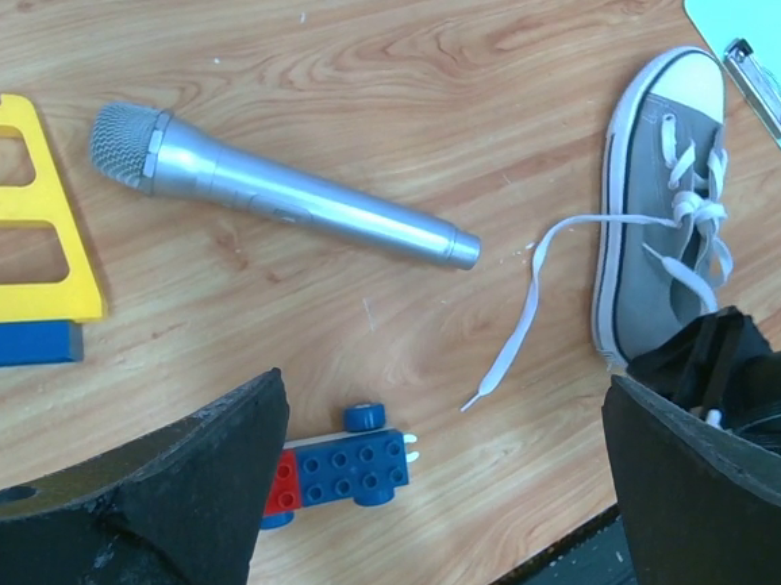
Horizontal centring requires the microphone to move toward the right.
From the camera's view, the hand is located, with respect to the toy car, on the right.
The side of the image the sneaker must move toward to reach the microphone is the left.
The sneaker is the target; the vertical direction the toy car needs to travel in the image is up.
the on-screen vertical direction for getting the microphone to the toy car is down
